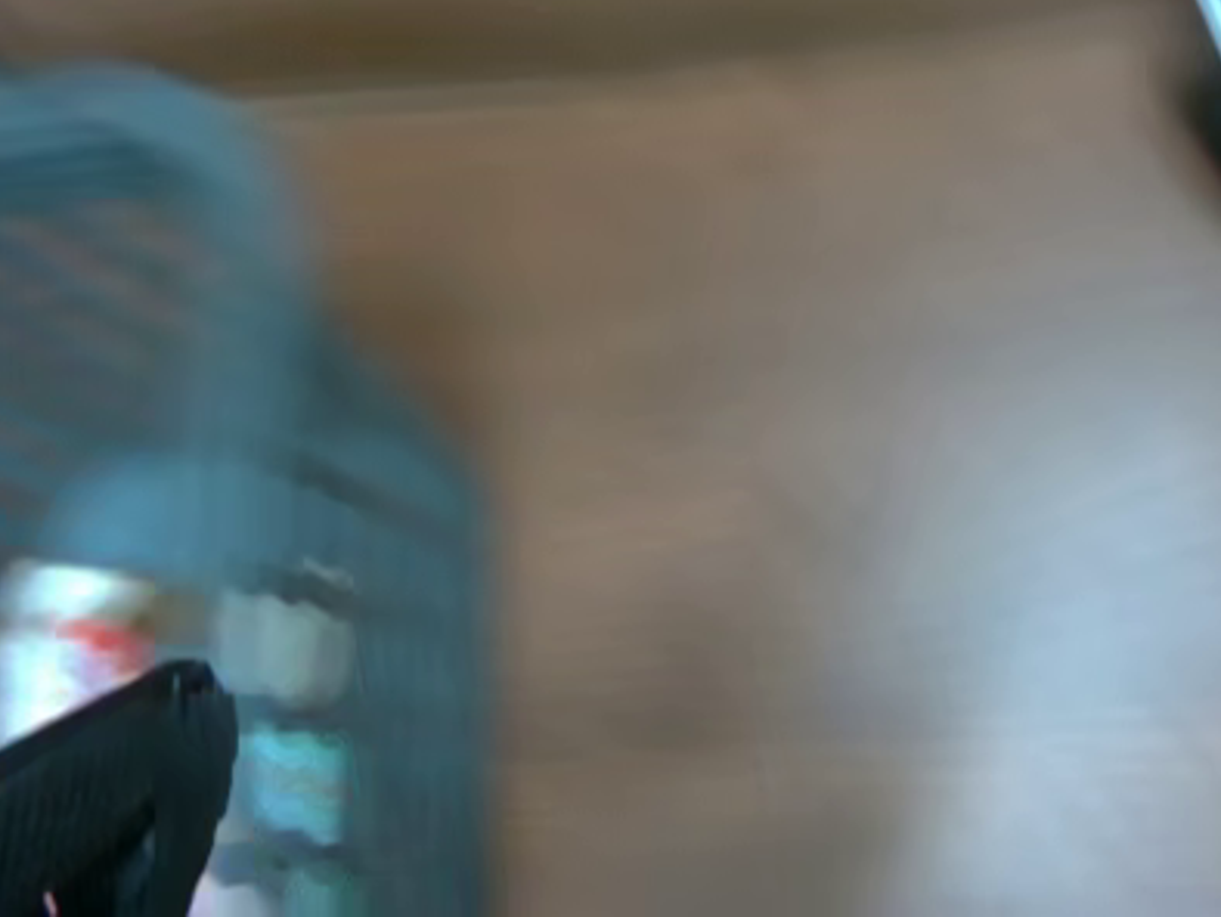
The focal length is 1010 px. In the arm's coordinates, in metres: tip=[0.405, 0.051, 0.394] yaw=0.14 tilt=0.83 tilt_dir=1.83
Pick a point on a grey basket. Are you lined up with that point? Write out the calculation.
Grey basket: pixel (227, 209)
Spot straight below the gripper: (856, 742)
Gap right in the image ≈ -0.170 m
Gap up in the image ≈ 0.140 m
Image right, in the arm's axes = (cos(yaw), sin(yaw)) = (cos(0.14), sin(0.14)) = (0.990, 0.140)
Image up, in the arm's axes = (-sin(yaw), cos(yaw)) = (-0.140, 0.990)
Move = gap right × image right + gap up × image up = -0.170 × (0.990, 0.140) + 0.140 × (-0.140, 0.990) = (-0.188, 0.115) m
New position = tip + move = (0.405, 0.051) + (-0.188, 0.115) = (0.217, 0.166) m
Distance to move = √((-0.188)² + 0.115²) = 0.220 m
Lined up (within 0.02 m)? 0.220 ≥ 0.02, so no
